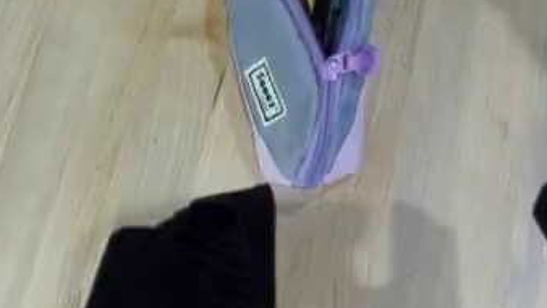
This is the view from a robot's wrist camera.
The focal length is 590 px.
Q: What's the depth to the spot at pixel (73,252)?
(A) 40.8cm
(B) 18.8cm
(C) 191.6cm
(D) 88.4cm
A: (A)
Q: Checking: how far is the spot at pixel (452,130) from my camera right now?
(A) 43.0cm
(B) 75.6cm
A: (A)
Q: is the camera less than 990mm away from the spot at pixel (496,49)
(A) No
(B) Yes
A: (B)
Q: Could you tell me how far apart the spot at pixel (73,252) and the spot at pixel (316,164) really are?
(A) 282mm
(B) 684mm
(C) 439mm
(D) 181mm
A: (D)
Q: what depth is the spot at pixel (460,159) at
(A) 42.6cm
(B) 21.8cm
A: (A)
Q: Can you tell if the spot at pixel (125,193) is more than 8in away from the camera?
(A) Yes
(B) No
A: (A)
